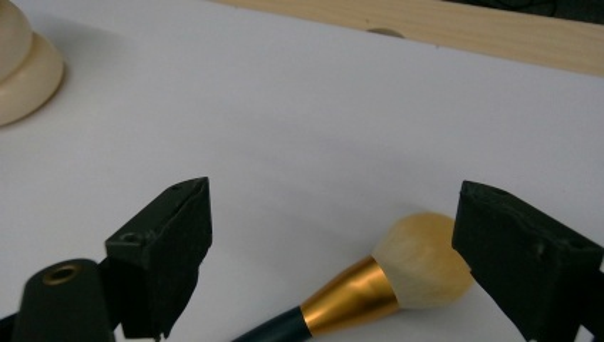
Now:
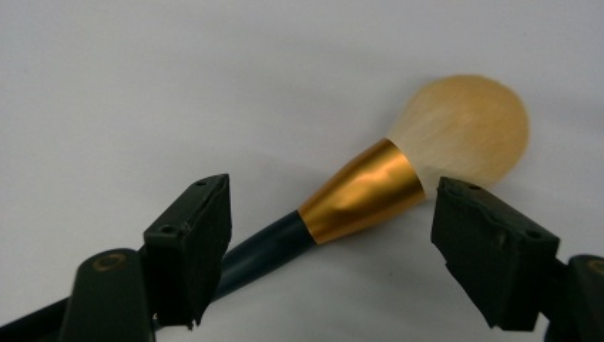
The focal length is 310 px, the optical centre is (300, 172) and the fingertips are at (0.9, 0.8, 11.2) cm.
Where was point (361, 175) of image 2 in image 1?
[349, 283]
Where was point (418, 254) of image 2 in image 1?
out of view
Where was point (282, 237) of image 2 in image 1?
[285, 327]
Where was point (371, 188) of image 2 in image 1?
[356, 294]
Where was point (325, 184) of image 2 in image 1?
[322, 288]
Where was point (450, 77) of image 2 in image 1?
[420, 213]
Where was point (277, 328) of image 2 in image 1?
out of view
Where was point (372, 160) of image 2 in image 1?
[359, 272]
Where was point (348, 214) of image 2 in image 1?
[338, 313]
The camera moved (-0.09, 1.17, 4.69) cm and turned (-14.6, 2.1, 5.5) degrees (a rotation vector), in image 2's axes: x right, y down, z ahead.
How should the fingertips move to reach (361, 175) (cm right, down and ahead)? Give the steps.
In image 1: (349, 283)
Lens distortion: small
Corrected for the turn = (349, 283) rotated by (14.6, -2.1, -5.5) degrees = (341, 195)
Parallax in x = 341 - 361 = -20 px
Pixels from centre = 341 - 300 = 41 px
Depth = (focal length × move right - pixels from centre × move ahead) / parallax = (310 × (-0.09) - 41 × 4.69) / (-20) = (-27.9 - 192.29) / (-20) = -220.19 / (-20) = 11.0 cm
Right of the camera = (x - centre x) × depth / focal length = (361 - 300) × 11.0 / 310 = 2.2 cm
Down from the camera = (y - centre y) × depth / focal length = (175 - 172) × 11.0 / 310 = 0.1 cm
From the fingertips = (right, down, depth) - fingertips = (2.2, 0.1, 11.0) - (0.9, 0.8, 11.2) = (1.3, -0.7, -0.2) cm
Between the fingers? yes
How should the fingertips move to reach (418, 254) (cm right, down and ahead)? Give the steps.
In image 1: out of view, so can't triangulate
Depth by eye ≈ 12.9 cm
Right of the camera = (x - centre x) × depth / focal length = (418 - 300) × 12.9 / 310 = 4.9 cm
Down from the camera = (y - centre y) × depth / focal length = (254 - 172) × 12.9 / 310 = 3.4 cm
From the fingertips = (right, down, depth) - fingertips = (4.9, 3.4, 12.9) - (0.9, 0.8, 11.2) = (4.0, 2.6, 1.7) cm
Between the fingers? no
